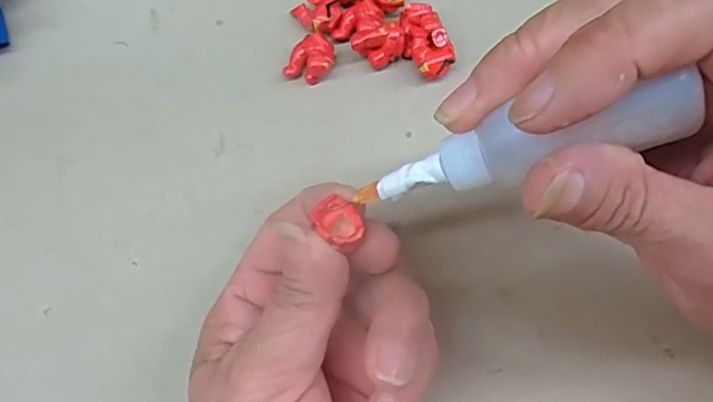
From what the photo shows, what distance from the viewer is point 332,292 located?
0.182 m

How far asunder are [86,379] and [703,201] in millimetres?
218

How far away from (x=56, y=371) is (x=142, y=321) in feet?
0.119

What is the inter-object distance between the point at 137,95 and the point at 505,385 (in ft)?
0.647

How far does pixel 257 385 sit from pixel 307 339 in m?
0.020

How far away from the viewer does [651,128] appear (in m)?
0.138

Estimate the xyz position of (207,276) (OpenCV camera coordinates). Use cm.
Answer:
(-6.1, 3.1, 24.0)

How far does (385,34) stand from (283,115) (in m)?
0.057

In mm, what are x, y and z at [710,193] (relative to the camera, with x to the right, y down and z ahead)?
(83, -2, 139)

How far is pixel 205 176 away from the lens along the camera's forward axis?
0.252 meters

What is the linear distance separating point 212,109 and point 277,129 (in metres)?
0.031

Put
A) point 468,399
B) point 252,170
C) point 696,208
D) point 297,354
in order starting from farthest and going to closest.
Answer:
point 252,170 > point 468,399 > point 297,354 > point 696,208

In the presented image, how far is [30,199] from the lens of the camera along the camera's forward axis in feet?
0.810

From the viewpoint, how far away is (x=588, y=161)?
0.137m

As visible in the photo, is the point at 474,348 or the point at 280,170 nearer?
the point at 474,348

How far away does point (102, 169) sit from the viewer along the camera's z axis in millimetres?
253

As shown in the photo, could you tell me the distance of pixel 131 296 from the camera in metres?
0.237

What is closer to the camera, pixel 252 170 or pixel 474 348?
pixel 474 348

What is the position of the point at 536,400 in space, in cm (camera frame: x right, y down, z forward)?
(6.9, 7.7, 22.7)

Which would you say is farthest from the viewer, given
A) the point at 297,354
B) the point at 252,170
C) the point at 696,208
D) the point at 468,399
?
the point at 252,170

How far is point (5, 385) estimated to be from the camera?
0.736 ft

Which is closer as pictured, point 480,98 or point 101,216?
point 480,98

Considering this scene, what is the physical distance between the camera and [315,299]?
18.1cm
